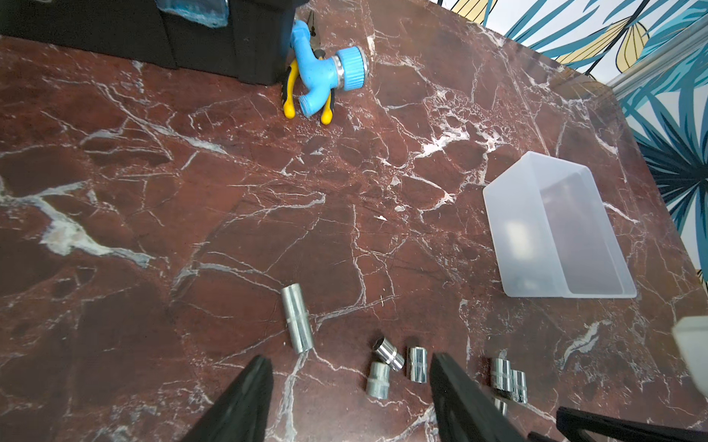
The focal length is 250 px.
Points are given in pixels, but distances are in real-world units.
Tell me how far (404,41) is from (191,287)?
414mm

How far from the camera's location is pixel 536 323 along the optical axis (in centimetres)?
29.9

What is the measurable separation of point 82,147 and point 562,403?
1.654 ft

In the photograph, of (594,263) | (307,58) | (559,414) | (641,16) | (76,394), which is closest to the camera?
(76,394)

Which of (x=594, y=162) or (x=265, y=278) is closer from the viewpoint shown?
(x=265, y=278)

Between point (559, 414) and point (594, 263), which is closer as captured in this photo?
point (559, 414)

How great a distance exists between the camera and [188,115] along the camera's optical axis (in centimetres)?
23.1

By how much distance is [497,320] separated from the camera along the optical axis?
28.0cm

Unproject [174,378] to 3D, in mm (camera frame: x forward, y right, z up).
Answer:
(170, -122, -100)

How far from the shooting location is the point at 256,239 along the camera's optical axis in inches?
8.56

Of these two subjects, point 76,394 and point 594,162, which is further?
point 594,162

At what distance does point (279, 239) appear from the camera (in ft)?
0.736

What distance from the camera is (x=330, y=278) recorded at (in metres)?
0.230

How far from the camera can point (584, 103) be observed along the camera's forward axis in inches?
21.30

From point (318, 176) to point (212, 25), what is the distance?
13.8cm

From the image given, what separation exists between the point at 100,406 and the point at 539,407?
0.372 meters

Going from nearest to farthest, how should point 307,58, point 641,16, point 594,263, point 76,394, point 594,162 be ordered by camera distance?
1. point 76,394
2. point 307,58
3. point 594,263
4. point 594,162
5. point 641,16

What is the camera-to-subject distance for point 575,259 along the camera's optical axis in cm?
31.6

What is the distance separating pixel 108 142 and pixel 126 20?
90 millimetres

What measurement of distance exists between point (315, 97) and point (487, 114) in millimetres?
292

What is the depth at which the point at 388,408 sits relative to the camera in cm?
21.2

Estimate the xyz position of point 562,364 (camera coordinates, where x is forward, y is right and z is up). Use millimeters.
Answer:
(293, 239, -154)

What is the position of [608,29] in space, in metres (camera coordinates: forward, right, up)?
(0.539, 0.536, 0.380)
